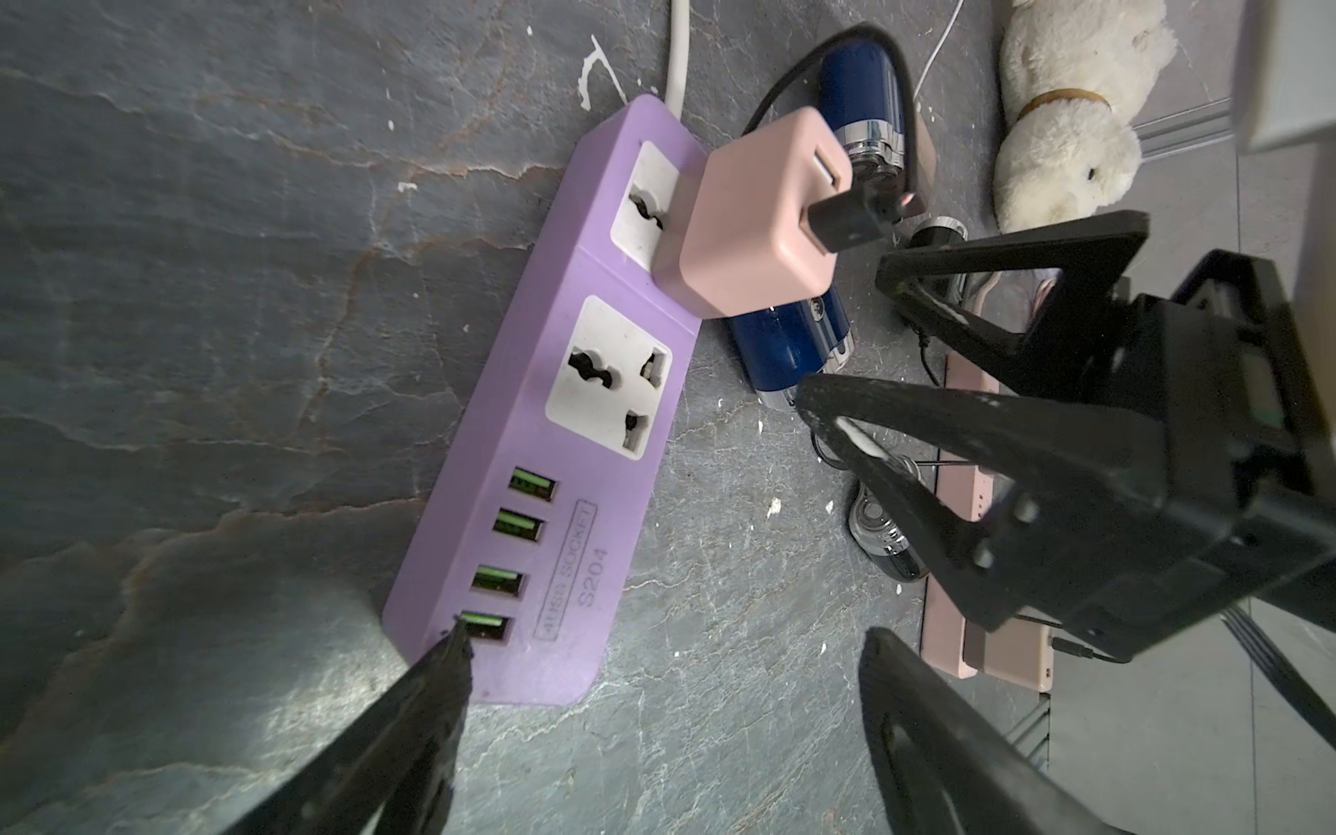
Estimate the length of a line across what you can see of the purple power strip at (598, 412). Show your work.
True size: about 5.5 cm
Edge pixels: (485, 366), (666, 440)
Size in pixels = sqrt((666 - 485)^2 + (440 - 366)^2) = 196 px
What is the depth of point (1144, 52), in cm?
43.8
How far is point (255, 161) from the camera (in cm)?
10.4
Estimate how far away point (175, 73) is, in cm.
9.6
